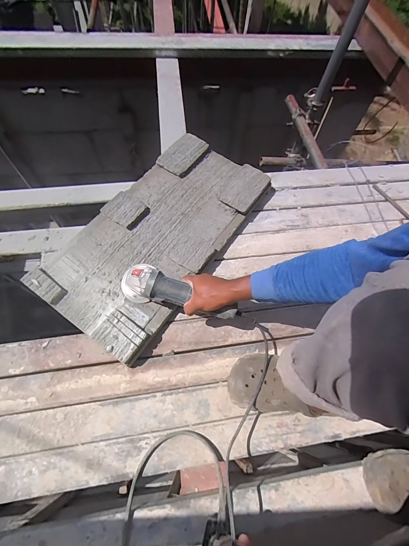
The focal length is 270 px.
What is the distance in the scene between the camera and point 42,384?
2.062 feet

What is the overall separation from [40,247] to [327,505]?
931mm

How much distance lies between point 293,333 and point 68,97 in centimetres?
190.6

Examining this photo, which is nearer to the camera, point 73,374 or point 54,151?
point 73,374

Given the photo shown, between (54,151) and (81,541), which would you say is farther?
(54,151)

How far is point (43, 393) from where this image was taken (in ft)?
2.03

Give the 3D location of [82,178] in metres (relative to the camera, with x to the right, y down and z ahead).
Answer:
(-0.933, -0.724, 2.077)

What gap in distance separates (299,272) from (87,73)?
1770mm

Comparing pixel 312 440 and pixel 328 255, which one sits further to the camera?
pixel 312 440

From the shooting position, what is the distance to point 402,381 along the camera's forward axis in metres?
0.21

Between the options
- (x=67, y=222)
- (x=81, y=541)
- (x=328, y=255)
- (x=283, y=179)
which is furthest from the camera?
(x=67, y=222)

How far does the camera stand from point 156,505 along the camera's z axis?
54.9cm

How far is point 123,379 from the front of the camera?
639 mm

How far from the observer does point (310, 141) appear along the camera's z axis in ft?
4.04

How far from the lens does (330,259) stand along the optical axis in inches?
17.89

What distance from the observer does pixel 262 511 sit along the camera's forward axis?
546mm

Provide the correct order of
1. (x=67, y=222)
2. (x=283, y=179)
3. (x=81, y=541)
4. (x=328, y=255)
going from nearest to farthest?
(x=328, y=255), (x=81, y=541), (x=283, y=179), (x=67, y=222)

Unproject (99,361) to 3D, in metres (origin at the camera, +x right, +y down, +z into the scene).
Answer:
(-0.250, 0.210, 0.654)

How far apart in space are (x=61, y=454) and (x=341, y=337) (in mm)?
617

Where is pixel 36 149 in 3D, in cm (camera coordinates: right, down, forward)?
(-117.1, -85.9, 189.4)

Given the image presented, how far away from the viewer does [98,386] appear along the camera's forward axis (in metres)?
0.63

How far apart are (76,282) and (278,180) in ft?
2.33

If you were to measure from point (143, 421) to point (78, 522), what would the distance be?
0.658 ft
